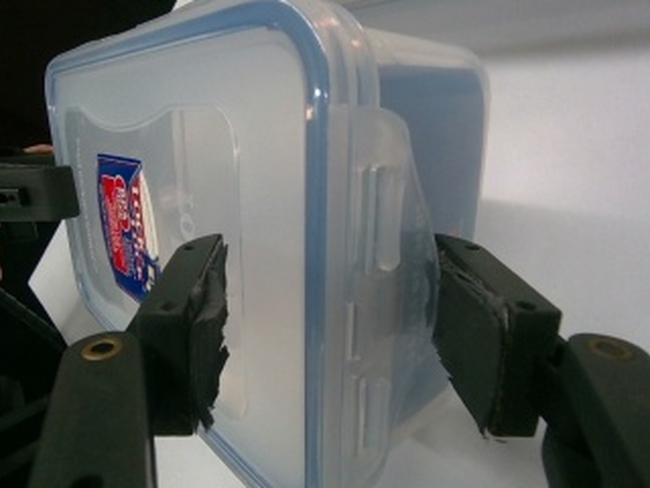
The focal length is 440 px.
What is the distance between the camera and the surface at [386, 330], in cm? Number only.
9.1
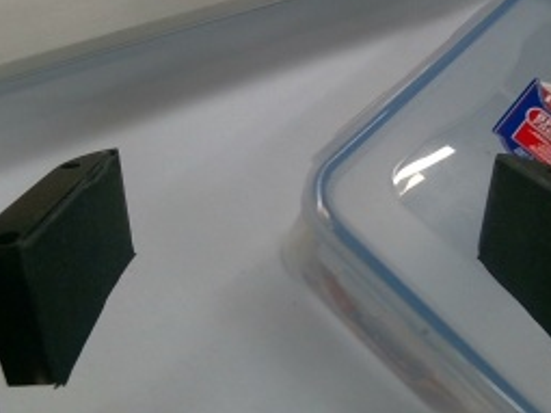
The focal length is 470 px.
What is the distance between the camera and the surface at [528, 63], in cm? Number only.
19.6
